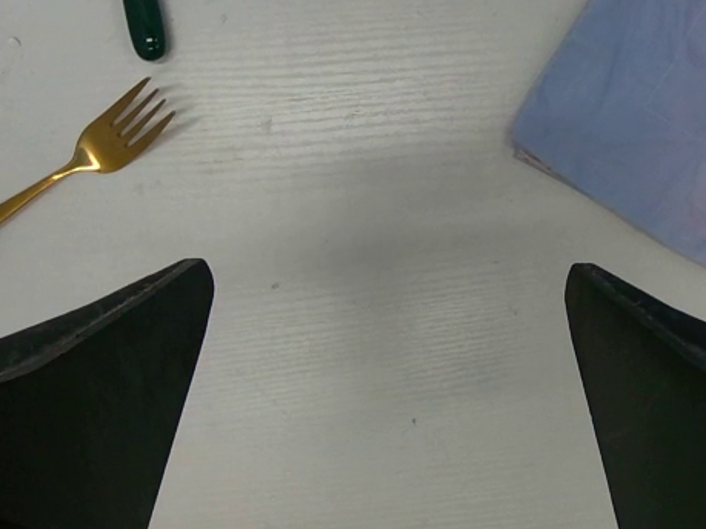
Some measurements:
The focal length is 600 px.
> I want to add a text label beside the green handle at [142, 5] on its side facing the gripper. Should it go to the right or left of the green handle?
right
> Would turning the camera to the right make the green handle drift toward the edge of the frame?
yes
